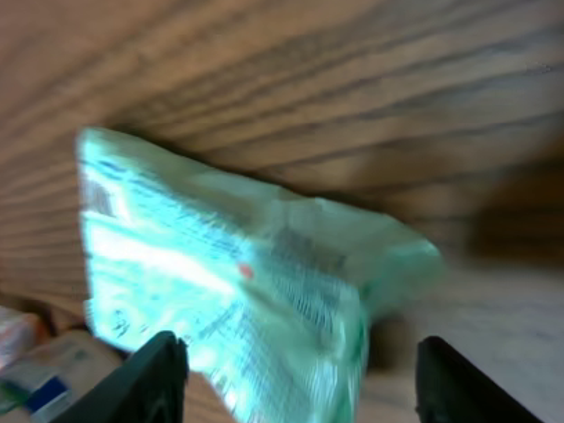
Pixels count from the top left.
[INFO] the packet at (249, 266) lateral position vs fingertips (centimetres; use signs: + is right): -1.6
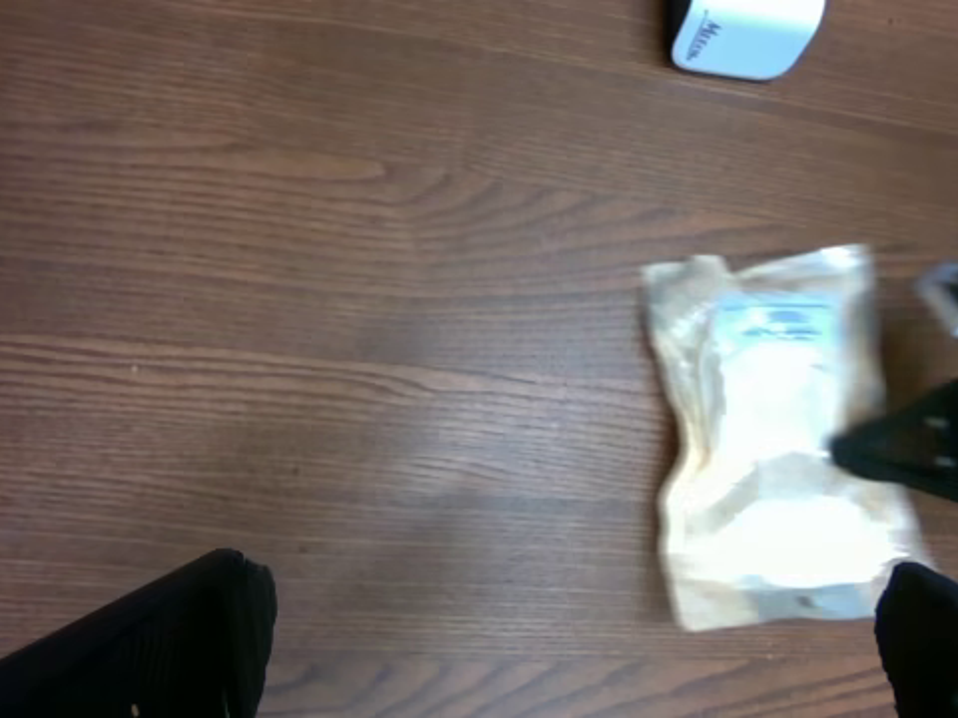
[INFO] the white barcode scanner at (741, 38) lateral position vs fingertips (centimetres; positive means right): +11.0
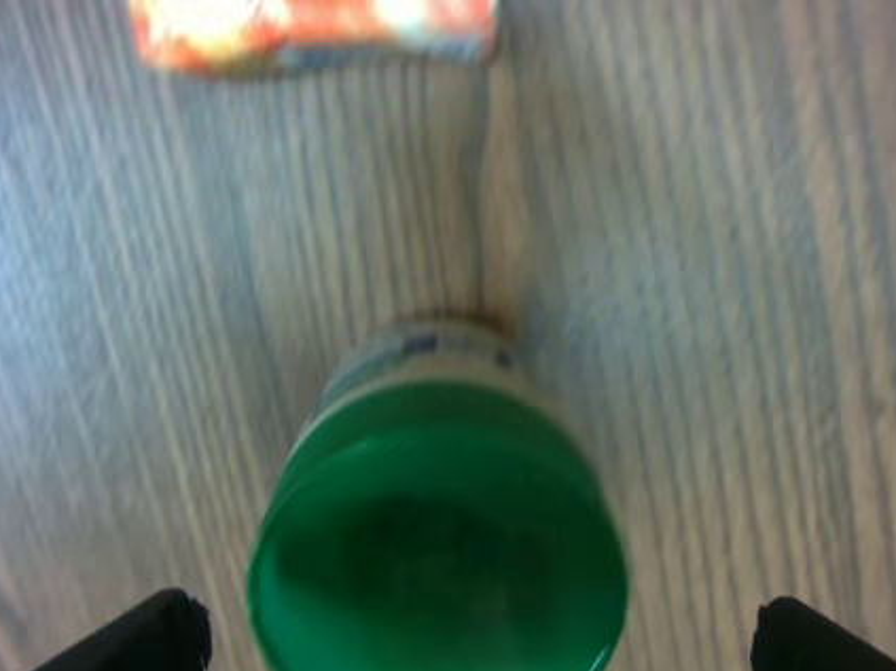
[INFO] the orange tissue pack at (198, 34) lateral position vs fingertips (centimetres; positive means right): -6.2
